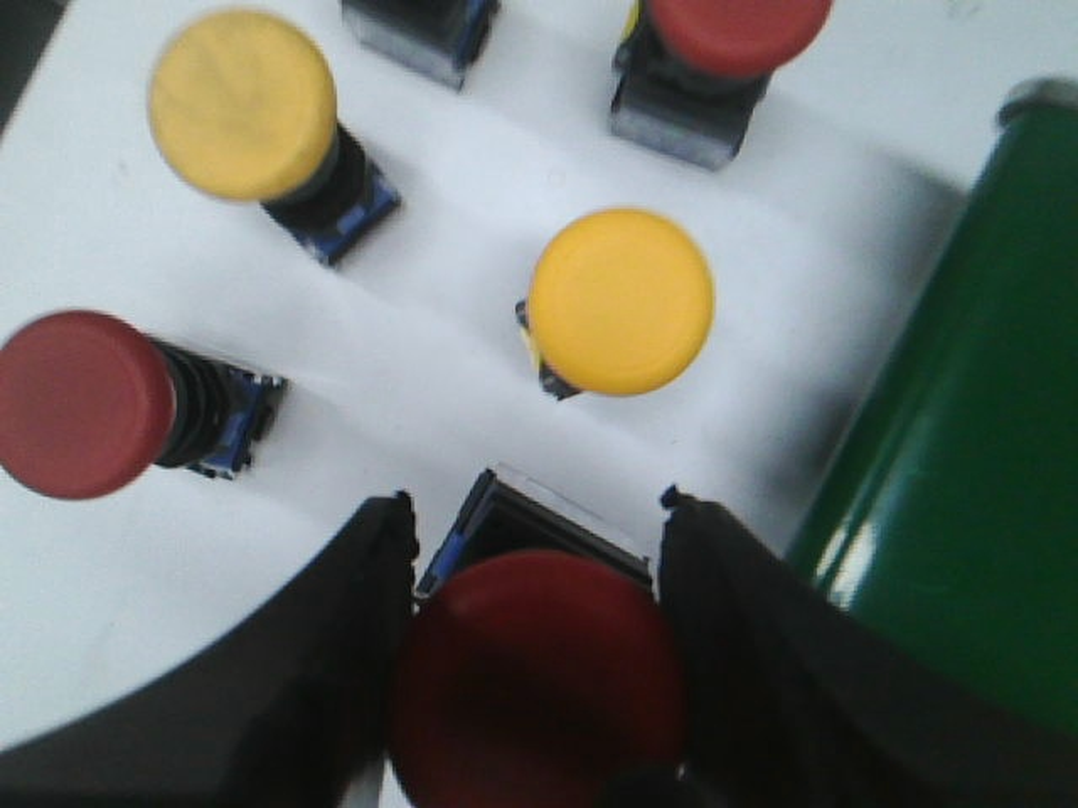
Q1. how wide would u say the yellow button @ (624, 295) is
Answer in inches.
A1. The yellow button @ (624, 295) measures 1.5 in across.

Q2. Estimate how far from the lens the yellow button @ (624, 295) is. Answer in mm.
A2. The z-distance from the camera to the yellow button @ (624, 295) is 167 mm.

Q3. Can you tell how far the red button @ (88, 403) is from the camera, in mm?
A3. From the lens, the red button @ (88, 403) is about 167 mm away.

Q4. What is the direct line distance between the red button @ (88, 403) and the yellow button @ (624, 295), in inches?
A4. A straight line from the red button @ (88, 403) to the yellow button @ (624, 295) would be 4.3 in long.

